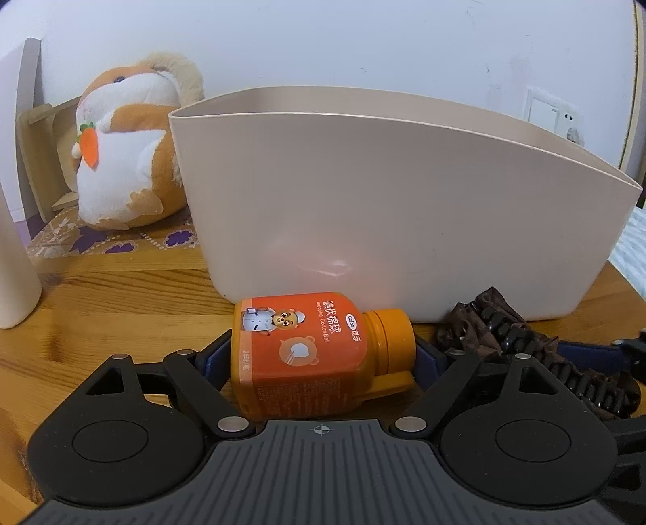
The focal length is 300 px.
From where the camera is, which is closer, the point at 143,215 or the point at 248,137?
the point at 248,137

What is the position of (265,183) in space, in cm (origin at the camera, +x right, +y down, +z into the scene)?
(-2.3, -3.3, 11.9)

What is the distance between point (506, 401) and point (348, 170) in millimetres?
94

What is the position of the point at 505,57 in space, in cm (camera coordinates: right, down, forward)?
(28.6, -32.4, 32.0)

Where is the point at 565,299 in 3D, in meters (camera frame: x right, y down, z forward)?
(0.168, 0.024, 0.157)

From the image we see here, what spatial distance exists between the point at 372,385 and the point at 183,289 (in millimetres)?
150

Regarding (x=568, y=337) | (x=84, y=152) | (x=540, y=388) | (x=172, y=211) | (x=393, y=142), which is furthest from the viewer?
(x=172, y=211)

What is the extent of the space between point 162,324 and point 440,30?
18.61 inches

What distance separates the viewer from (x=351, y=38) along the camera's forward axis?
31.1 cm

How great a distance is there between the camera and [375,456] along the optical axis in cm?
5.2

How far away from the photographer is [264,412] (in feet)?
0.347

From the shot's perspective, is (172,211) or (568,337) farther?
(172,211)

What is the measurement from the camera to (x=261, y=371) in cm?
10.2

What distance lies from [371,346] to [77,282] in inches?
9.71

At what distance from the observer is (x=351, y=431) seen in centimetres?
6.1

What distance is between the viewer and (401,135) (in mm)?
98

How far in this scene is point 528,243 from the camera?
12.5 cm

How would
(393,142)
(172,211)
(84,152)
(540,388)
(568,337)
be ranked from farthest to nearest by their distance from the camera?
(172,211)
(84,152)
(568,337)
(393,142)
(540,388)

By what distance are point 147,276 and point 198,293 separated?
54mm

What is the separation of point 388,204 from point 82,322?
216 mm

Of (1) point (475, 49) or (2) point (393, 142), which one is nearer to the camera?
(2) point (393, 142)

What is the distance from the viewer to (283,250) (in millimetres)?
141

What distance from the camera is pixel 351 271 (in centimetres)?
14.6
